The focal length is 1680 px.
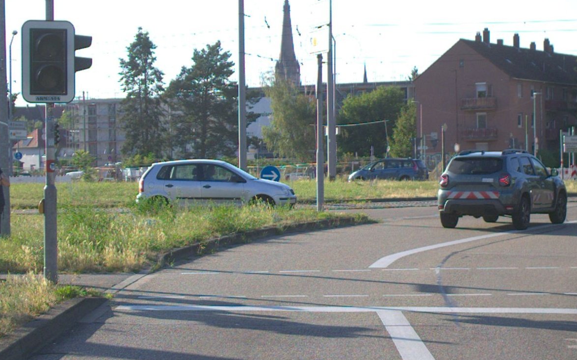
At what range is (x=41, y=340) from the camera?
42.6ft

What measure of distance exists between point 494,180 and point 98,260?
42.6 feet

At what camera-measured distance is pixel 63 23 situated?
2035 centimetres

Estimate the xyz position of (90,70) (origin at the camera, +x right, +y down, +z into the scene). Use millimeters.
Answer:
(-2429, -1328, 20565)

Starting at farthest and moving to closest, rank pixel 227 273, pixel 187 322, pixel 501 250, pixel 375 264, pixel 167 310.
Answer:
pixel 501 250, pixel 375 264, pixel 227 273, pixel 167 310, pixel 187 322

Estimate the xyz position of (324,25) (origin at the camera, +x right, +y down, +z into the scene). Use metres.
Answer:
(0.81, -3.48, 38.17)

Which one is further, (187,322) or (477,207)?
(477,207)

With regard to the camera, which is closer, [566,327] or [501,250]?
[566,327]

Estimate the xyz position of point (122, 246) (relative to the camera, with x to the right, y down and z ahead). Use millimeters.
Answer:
(-2455, 979, 24904)

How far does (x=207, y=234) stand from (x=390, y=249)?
3042mm

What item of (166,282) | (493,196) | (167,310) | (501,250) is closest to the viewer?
(167,310)

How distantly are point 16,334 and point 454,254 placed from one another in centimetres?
1421

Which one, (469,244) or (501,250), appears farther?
(469,244)

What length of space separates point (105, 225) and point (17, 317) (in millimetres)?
13638

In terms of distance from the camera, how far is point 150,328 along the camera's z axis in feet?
49.8

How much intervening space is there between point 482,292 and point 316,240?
36.5 feet

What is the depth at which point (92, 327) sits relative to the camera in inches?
592

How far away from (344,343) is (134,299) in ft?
15.2

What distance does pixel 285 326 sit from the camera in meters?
15.3

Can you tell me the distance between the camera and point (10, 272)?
20.6 metres

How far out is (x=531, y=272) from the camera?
22.6 meters

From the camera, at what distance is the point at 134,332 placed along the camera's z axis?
1472 centimetres

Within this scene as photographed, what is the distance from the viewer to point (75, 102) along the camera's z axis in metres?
20.3
